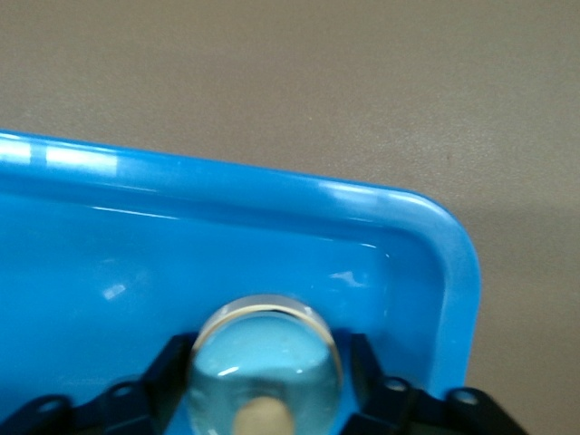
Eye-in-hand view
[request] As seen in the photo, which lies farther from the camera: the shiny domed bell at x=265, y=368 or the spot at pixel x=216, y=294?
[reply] the spot at pixel x=216, y=294
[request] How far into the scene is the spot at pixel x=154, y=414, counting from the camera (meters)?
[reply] approx. 0.114 m
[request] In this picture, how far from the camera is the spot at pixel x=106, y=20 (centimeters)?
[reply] approx. 14.4 cm
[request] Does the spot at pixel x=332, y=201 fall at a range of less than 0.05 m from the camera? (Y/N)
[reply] N
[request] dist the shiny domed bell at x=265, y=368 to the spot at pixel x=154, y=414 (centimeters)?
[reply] approx. 3.8 cm
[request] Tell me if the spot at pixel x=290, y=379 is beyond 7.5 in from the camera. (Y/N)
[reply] N
